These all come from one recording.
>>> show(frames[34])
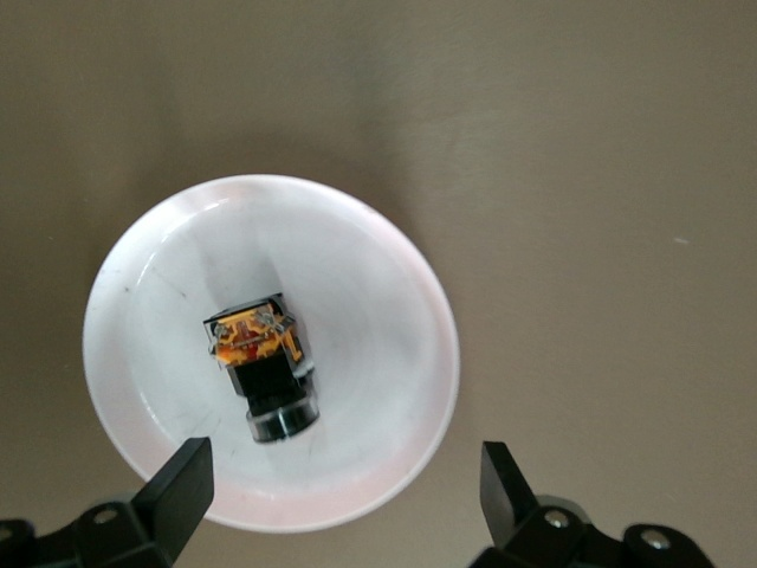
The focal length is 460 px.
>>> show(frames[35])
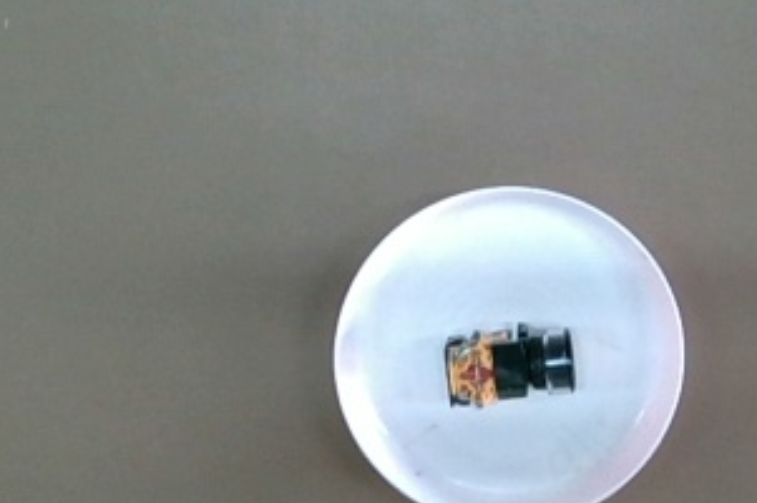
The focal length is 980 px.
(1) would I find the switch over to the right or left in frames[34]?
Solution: left
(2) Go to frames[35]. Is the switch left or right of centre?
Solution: right
